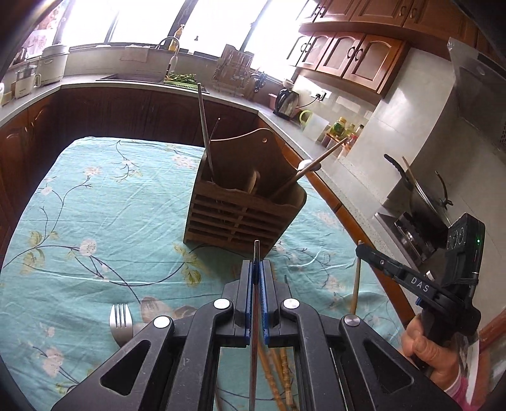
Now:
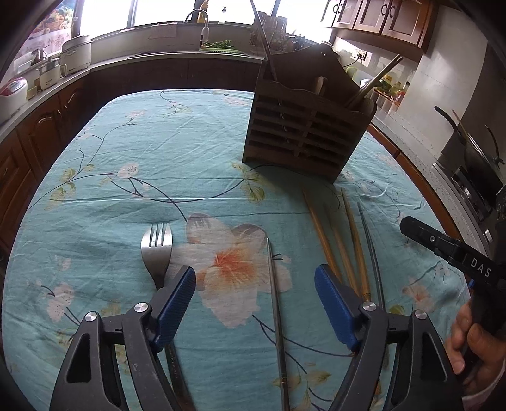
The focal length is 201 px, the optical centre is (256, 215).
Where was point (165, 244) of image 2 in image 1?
[127, 323]
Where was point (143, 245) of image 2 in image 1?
[111, 323]
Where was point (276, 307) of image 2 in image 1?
hidden
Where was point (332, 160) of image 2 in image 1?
[262, 242]
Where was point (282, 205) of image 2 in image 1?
[215, 287]
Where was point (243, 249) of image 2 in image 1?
hidden
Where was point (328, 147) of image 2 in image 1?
[258, 234]
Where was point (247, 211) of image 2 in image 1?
[186, 295]
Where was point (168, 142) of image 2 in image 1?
[120, 216]
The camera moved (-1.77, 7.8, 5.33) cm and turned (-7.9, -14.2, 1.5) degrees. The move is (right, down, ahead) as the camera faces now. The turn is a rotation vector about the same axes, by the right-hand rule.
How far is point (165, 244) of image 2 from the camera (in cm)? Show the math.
Match in image 1: (127, 323)
Lens distortion: too large to triangulate
Depth ≈ 16.2 cm
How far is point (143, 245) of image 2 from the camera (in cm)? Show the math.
Match in image 1: (111, 323)
Lens distortion: too large to triangulate
Depth ≈ 15.5 cm
